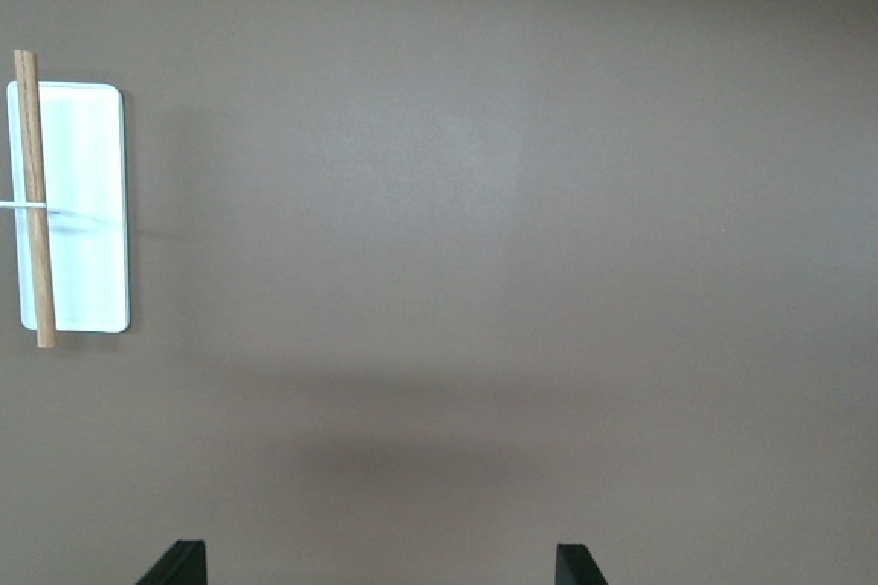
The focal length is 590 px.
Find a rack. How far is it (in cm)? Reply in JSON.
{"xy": [34, 188], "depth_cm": 48.4}
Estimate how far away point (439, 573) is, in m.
0.642
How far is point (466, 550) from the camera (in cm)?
63.9
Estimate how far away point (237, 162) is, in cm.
57.7
